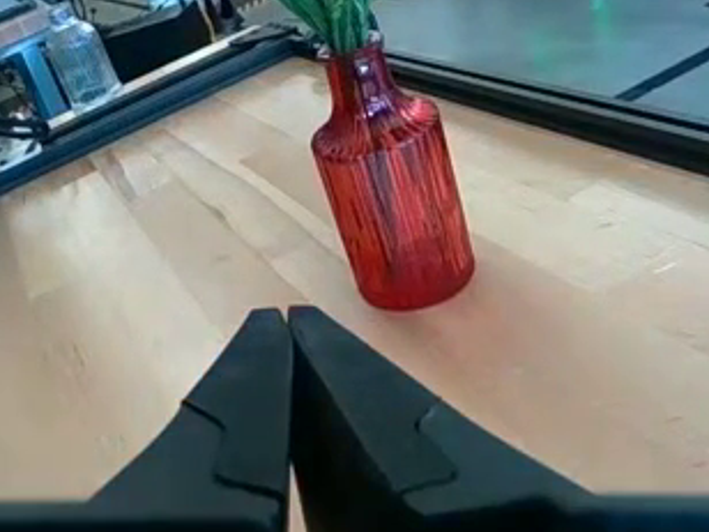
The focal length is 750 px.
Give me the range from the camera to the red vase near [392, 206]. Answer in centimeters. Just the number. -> 35.7
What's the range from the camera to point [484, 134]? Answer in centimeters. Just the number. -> 50.8
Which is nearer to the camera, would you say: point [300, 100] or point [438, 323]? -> point [438, 323]
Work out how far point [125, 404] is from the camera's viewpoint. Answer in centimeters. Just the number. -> 36.6
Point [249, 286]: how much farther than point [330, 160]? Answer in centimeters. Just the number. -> 7.6
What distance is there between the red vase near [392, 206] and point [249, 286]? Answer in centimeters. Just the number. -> 11.2
